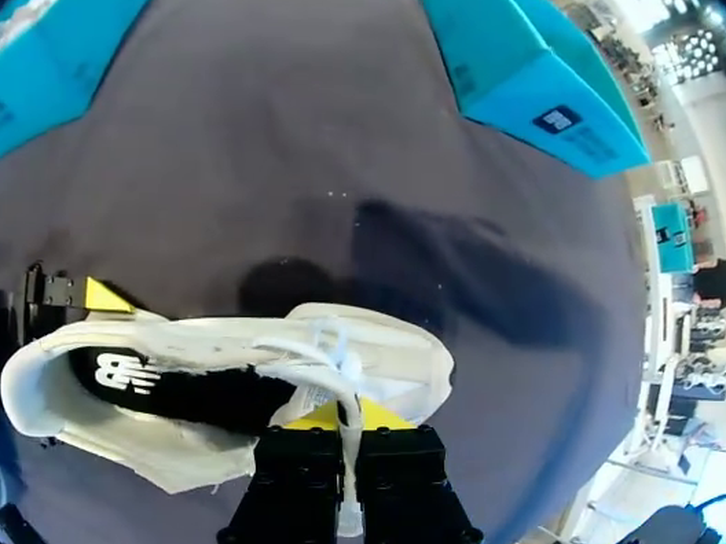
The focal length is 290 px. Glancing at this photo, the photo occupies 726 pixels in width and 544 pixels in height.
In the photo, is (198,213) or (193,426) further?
(198,213)

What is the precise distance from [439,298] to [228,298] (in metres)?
0.174

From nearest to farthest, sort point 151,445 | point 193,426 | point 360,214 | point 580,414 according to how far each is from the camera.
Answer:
point 151,445 → point 193,426 → point 360,214 → point 580,414

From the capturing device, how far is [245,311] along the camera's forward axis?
0.195 metres

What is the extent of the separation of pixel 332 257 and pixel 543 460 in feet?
1.349

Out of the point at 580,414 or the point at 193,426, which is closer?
the point at 193,426

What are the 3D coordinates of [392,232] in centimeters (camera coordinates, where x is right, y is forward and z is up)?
(2.5, 24.0, 3.3)

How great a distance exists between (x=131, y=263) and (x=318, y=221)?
15.2cm

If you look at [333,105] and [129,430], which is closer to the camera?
[129,430]

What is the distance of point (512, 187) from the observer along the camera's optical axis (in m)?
0.301

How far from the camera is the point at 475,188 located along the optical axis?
27.8cm

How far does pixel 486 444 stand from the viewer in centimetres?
25.6

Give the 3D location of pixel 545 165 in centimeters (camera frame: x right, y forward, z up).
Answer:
(26.1, 33.6, 15.7)

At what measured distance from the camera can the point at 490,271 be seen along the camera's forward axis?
27.4 cm

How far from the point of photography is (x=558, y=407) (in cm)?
30.8

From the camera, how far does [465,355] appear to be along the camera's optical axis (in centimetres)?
25.4

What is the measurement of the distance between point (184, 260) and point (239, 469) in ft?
0.483

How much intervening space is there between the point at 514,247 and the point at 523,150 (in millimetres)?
147

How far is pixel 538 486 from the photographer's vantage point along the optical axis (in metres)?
0.289

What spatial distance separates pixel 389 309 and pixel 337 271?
0.053 m

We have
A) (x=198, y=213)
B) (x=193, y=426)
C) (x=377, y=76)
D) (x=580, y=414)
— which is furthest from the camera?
(x=580, y=414)

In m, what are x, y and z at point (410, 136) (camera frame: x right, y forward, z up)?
(0.047, 0.258, 0.132)

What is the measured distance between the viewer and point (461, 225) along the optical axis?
0.872 ft
